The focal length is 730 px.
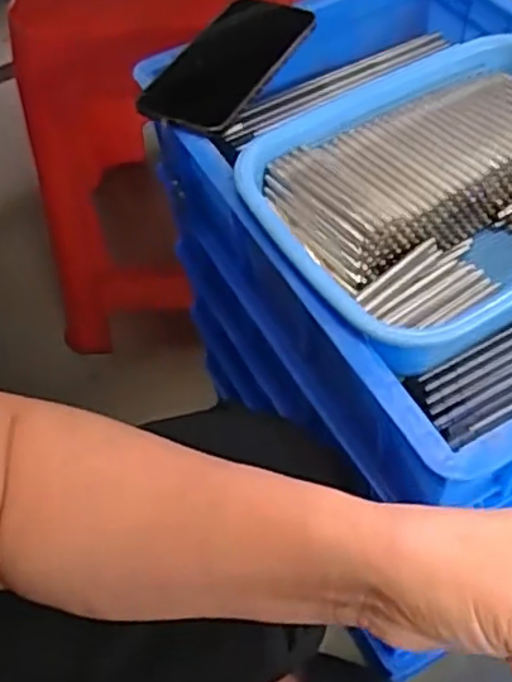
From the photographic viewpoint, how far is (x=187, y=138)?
507 mm

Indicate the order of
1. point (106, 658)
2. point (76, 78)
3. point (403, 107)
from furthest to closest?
point (76, 78) > point (403, 107) > point (106, 658)

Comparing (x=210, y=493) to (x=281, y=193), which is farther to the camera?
(x=281, y=193)

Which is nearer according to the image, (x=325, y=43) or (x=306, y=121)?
(x=306, y=121)

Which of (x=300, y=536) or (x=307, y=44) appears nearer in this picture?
(x=300, y=536)

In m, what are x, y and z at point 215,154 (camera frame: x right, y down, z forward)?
(-0.027, -0.127, 0.486)

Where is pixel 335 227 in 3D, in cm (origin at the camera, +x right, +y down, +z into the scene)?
(5.1, -7.3, 46.1)

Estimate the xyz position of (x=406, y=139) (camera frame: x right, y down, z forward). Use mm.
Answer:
(110, -149, 525)

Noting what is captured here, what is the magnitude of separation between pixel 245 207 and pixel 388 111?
158 millimetres

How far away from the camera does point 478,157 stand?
1.687 ft

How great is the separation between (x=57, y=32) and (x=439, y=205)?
42.3cm

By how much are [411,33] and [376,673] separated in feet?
2.004

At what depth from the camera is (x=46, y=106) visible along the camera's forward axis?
29.39 inches

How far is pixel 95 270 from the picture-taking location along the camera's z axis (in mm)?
921

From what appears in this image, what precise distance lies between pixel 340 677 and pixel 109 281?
0.518 m

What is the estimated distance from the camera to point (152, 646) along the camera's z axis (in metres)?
0.422

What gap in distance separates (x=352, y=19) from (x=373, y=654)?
58.5 cm

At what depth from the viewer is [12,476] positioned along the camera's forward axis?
1.148 feet

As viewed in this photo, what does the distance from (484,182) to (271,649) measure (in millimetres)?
332

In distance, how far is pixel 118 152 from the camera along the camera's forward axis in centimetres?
114.5

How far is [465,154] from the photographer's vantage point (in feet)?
1.700

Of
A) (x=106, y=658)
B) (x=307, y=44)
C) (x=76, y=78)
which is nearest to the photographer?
(x=106, y=658)

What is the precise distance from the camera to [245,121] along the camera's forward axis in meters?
0.592
